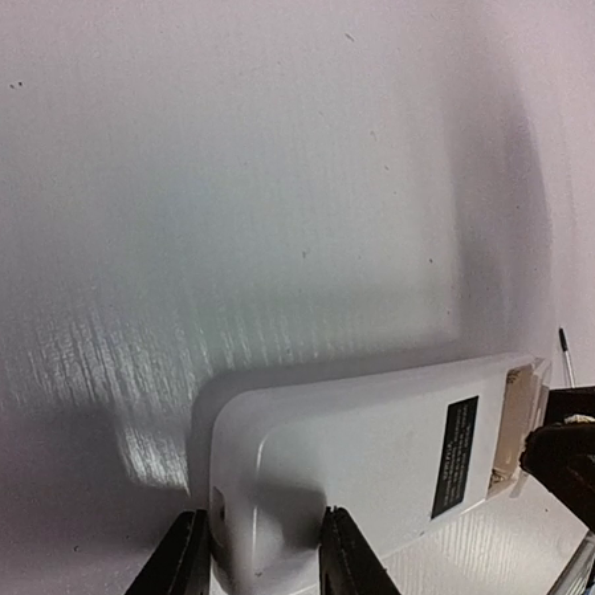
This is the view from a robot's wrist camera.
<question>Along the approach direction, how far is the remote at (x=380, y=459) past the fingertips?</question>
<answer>14mm.</answer>
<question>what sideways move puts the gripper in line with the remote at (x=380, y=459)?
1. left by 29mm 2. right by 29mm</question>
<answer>2. right by 29mm</answer>
